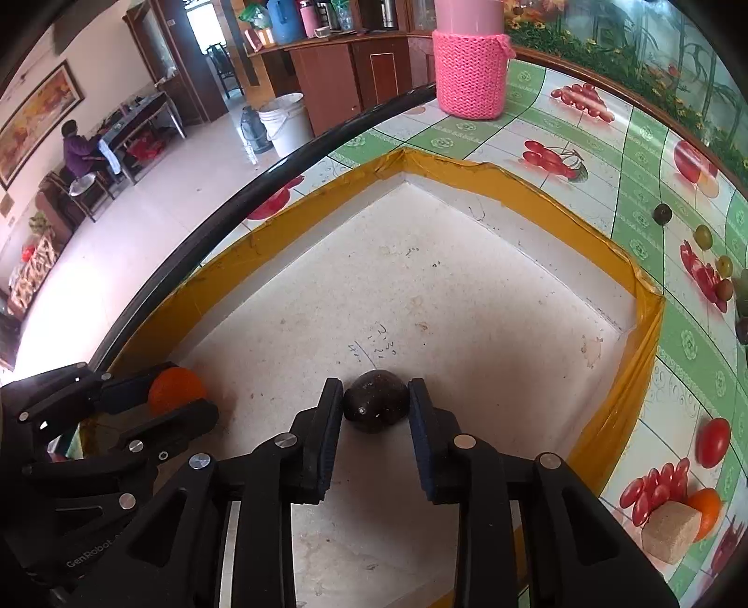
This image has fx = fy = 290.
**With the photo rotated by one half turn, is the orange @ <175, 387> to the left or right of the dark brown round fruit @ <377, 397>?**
right

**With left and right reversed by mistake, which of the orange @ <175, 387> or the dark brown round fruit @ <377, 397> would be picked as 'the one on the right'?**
the orange

